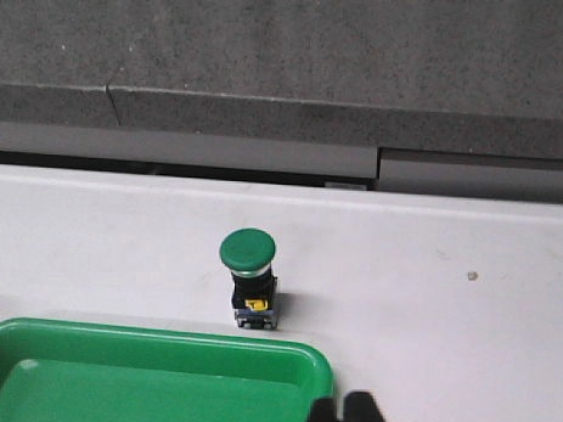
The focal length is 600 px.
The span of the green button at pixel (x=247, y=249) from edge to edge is 3.7 centimetres.
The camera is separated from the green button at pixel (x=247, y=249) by 40.3 centimetres.
